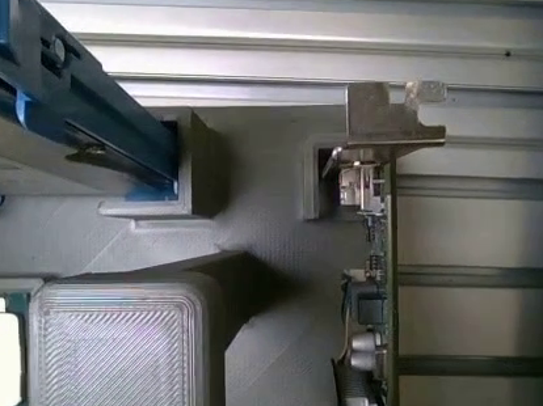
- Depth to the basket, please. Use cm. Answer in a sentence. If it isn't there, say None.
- None
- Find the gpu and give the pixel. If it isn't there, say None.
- x=374, y=309
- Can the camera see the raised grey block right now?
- Yes
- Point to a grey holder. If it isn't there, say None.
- x=274, y=244
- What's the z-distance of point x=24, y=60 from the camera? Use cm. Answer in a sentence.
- That's 8.6 cm.
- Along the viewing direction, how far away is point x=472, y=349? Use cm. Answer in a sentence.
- The camera is 21.9 cm from point x=472, y=349.
